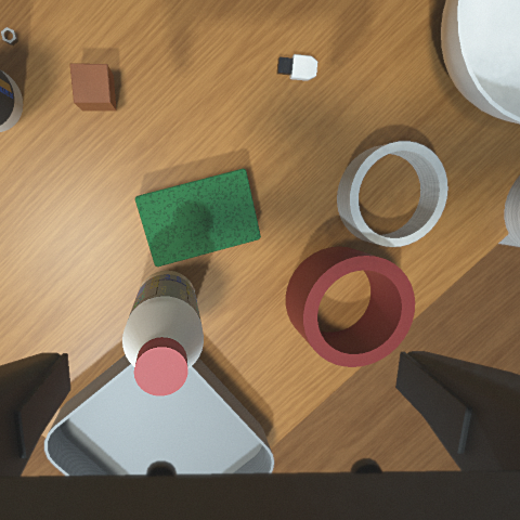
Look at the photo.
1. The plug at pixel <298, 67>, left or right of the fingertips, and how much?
7.0 cm to the right.
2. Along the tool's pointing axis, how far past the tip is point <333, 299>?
22.1 cm.
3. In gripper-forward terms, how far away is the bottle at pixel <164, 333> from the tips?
9.3 cm.
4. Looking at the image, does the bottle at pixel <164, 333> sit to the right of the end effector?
Nope.
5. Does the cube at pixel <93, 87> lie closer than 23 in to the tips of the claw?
Yep.
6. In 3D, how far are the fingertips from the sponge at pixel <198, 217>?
18.7 cm.
